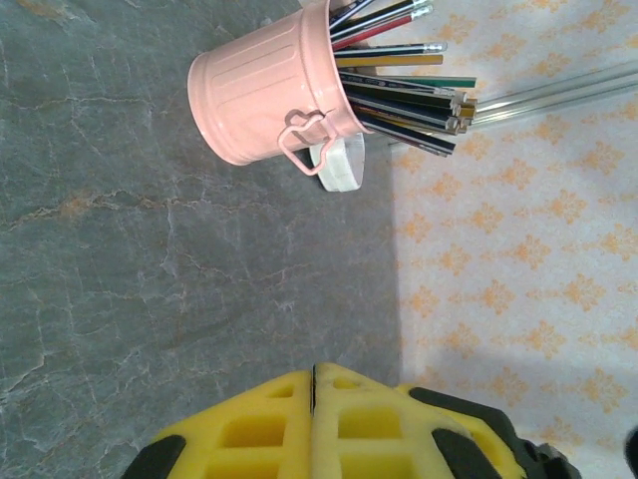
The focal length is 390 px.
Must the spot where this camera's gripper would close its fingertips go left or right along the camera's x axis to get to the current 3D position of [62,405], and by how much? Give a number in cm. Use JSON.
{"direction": "left", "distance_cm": 11.8}

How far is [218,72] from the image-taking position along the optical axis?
0.271 meters

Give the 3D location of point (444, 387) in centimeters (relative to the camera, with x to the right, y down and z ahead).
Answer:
(22.1, 25.1, 66.5)

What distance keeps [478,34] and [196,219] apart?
53.0 cm

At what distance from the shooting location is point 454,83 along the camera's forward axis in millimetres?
290

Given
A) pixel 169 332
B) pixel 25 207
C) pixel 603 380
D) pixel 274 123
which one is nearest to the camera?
pixel 25 207

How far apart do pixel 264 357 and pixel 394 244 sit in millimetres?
435

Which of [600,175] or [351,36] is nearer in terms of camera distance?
[351,36]

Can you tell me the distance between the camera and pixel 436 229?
29.06 inches

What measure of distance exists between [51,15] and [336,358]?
0.382 m

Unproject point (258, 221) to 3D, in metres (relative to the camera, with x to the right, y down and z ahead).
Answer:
(-0.048, -0.017, 0.340)

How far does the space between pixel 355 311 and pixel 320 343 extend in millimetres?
108

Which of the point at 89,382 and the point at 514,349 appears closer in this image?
the point at 89,382

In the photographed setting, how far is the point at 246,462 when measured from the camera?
5.9 cm

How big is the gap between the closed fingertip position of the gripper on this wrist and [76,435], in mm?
156

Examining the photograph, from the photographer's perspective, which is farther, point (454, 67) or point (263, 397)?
point (454, 67)

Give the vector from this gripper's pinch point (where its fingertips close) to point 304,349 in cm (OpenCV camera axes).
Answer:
(-1.1, 7.1, 28.7)

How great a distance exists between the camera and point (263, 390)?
78 mm

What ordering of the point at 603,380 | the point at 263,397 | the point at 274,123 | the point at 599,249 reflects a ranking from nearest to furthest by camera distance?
the point at 263,397
the point at 274,123
the point at 603,380
the point at 599,249

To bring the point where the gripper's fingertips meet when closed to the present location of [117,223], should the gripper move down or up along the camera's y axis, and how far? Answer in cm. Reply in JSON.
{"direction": "up", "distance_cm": 4.4}

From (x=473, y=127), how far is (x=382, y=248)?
0.313 meters

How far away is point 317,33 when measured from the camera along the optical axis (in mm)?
233

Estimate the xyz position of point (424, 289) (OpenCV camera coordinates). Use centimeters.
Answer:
(20.2, 9.1, 72.0)

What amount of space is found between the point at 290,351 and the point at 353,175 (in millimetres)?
203

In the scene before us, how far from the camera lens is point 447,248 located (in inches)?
28.29

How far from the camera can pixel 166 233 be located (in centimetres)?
24.8

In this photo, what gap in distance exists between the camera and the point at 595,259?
0.605m
